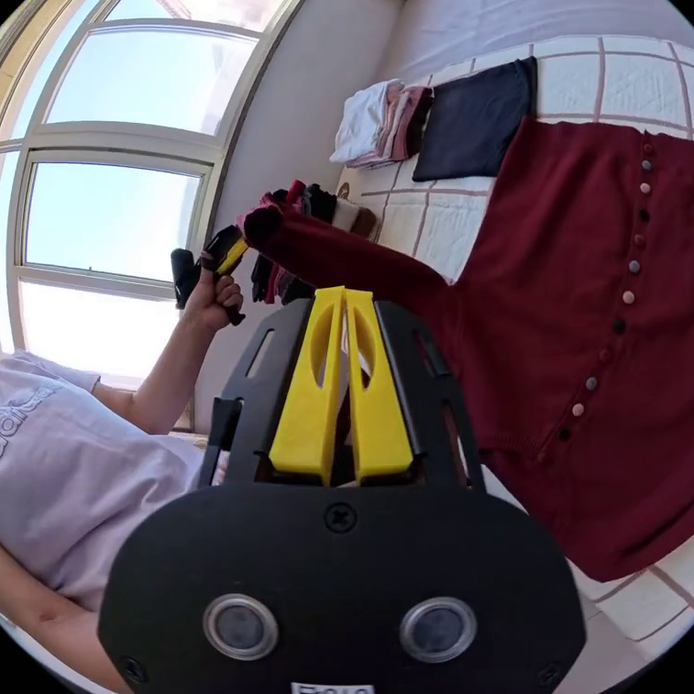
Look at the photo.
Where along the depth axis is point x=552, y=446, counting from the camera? 26.8 centimetres.
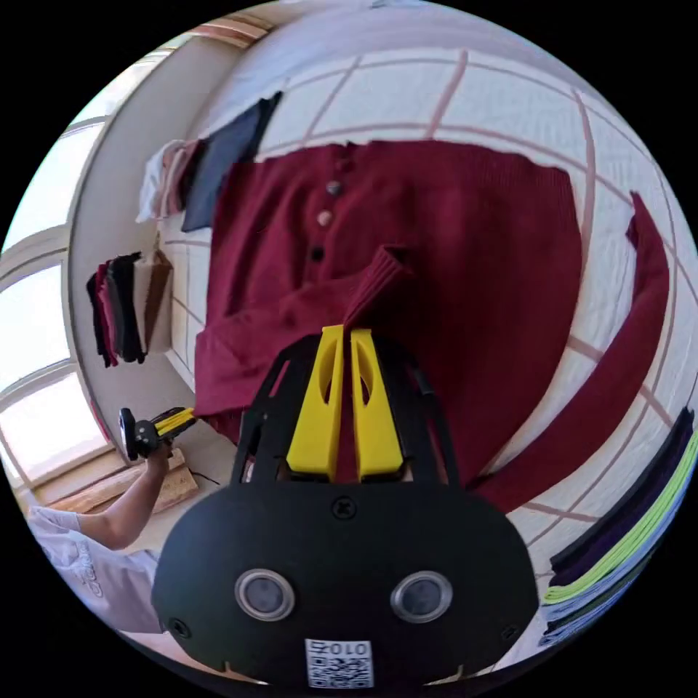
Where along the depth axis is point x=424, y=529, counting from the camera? 3.9 centimetres.
